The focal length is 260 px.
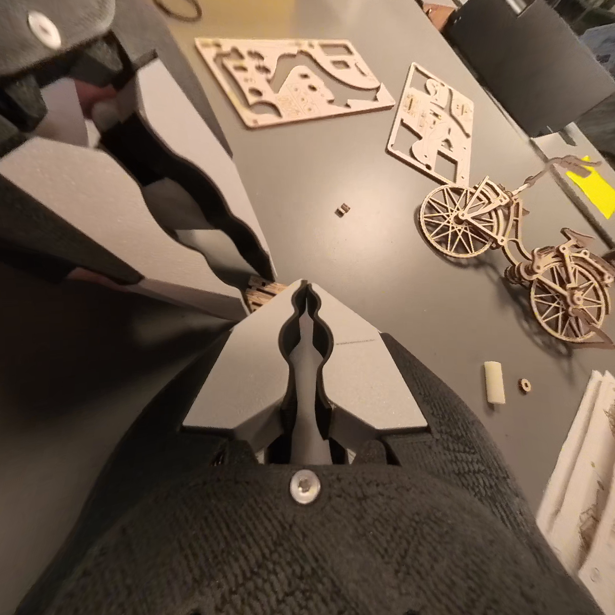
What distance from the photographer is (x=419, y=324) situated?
18.4cm

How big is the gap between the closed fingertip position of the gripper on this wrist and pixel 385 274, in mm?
69

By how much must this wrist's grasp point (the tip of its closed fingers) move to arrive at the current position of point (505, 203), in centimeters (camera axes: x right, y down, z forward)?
(16.8, -7.5, 6.5)

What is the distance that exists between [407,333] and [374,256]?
0.061 metres

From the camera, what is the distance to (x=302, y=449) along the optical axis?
0.134 metres

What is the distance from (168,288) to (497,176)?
0.345 meters

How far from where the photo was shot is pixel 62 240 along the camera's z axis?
71 millimetres

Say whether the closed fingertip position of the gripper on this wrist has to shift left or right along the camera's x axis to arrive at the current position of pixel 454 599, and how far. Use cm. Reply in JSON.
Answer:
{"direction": "right", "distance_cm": 2.2}

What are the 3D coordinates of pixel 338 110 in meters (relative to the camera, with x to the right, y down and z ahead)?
(0.027, -0.174, 0.228)

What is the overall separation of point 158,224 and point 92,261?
0.025 meters

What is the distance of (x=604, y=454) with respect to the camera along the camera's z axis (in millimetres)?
184

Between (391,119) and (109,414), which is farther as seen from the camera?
(391,119)

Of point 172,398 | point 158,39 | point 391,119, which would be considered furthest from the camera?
point 391,119

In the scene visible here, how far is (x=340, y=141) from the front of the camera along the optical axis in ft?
0.727

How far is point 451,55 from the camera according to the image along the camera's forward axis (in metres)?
0.345

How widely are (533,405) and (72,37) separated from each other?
0.297 metres

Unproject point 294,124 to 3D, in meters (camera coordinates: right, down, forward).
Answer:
(-0.010, -0.150, 0.211)

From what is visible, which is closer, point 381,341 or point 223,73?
point 381,341

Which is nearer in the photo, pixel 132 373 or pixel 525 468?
pixel 132 373

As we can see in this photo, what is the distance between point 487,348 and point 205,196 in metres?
0.215

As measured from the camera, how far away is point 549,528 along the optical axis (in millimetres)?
157

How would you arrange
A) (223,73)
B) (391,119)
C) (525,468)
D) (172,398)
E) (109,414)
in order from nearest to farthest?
(172,398), (109,414), (525,468), (223,73), (391,119)

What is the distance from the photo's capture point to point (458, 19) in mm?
412

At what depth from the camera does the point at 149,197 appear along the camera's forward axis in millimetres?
132

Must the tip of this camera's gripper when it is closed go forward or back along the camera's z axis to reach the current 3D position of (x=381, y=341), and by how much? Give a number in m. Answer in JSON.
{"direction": "back", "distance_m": 0.061}

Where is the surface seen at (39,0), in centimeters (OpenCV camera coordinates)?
(-6.6, -7.6, 6.4)

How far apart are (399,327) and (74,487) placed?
18.4 centimetres
